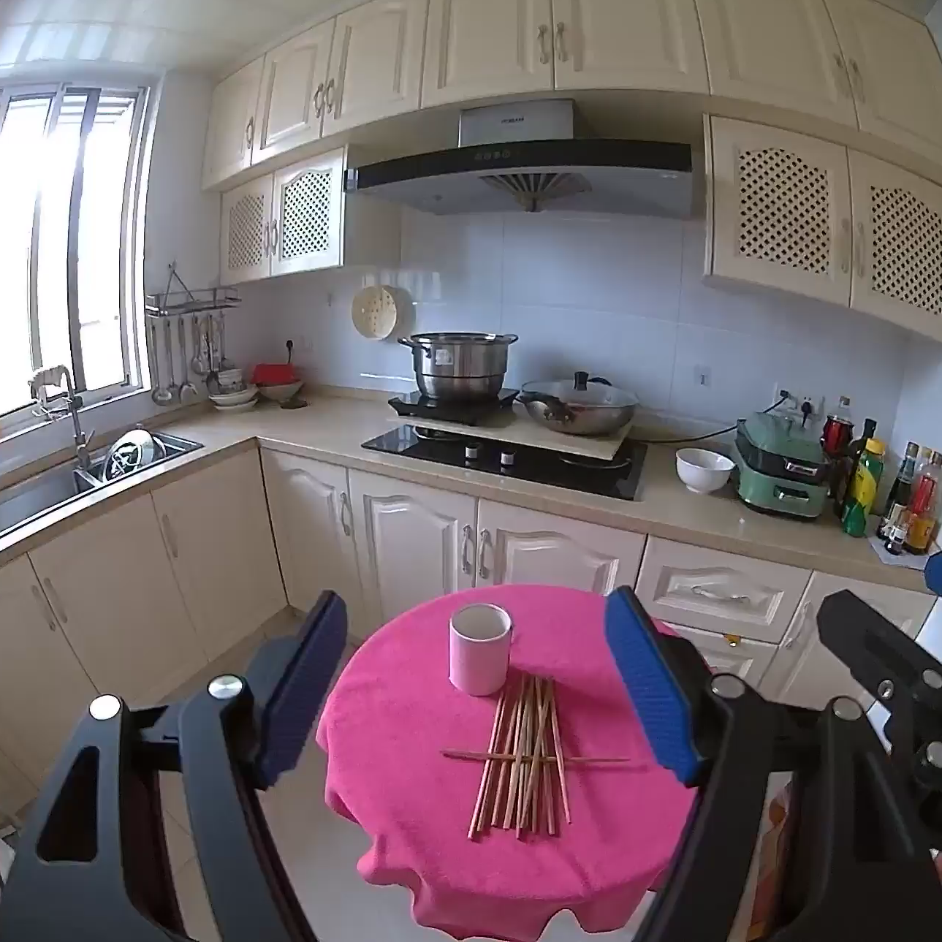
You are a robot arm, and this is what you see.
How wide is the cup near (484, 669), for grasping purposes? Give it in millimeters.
77 millimeters

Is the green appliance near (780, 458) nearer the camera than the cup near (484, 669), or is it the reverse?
the cup

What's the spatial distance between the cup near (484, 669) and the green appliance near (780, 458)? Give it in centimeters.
78.0 centimeters

